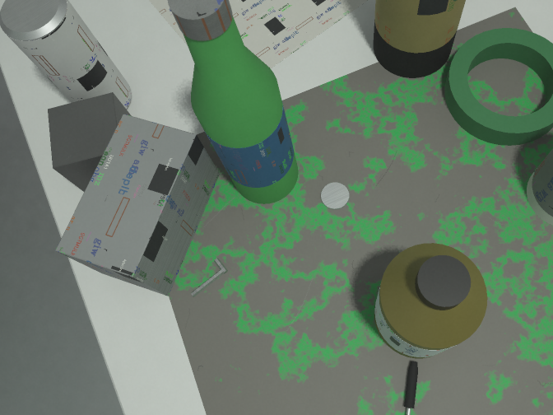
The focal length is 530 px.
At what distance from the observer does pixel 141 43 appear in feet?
1.828

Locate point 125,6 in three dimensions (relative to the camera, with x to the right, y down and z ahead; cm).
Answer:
(-16.0, -21.4, 57.6)

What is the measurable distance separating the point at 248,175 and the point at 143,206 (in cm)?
8.3

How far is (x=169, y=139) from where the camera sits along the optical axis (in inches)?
16.61

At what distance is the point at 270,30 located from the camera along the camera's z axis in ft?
1.778

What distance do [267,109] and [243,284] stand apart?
0.171m

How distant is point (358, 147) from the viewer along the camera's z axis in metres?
0.486

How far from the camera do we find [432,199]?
1.509 ft

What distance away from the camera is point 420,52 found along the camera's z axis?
0.464m

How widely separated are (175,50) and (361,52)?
18.9 centimetres

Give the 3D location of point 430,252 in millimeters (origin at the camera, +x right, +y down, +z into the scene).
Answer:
(99, 29, 334)

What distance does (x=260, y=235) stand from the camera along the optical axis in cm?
47.0

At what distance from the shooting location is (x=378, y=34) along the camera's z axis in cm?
48.1

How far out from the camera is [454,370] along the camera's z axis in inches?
16.20

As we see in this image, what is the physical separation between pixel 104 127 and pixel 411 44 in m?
0.272

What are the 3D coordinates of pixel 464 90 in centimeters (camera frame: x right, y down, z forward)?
(16.7, -10.4, 46.4)

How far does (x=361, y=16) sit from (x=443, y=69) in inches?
3.99

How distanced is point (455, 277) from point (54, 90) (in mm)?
441
